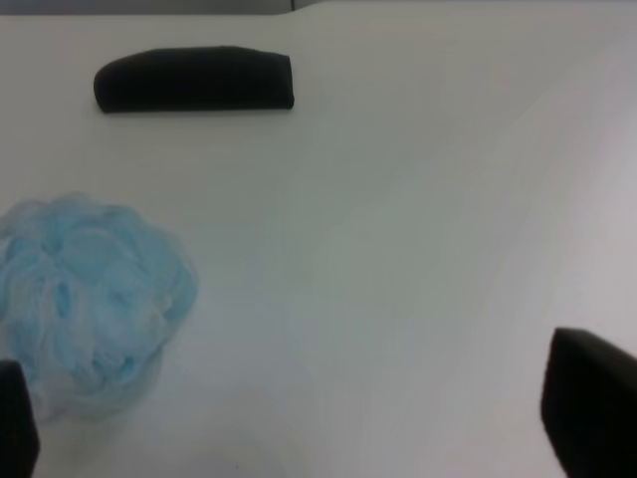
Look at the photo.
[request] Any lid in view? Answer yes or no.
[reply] No
[request] How far off is the point at (112, 317) from whoever took this picture in centimeters?
[reply] 32.5 centimeters
[request] Find the light-blue bath pouf and give the pixel. Answer n/a if you can't see it.
[reply] (85, 300)
[request] How far away from the viewer does the point at (322, 100) sit in centimeters?
[reply] 54.0 centimeters
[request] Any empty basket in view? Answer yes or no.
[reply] No
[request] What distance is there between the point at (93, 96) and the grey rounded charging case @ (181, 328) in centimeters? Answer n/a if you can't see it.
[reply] n/a
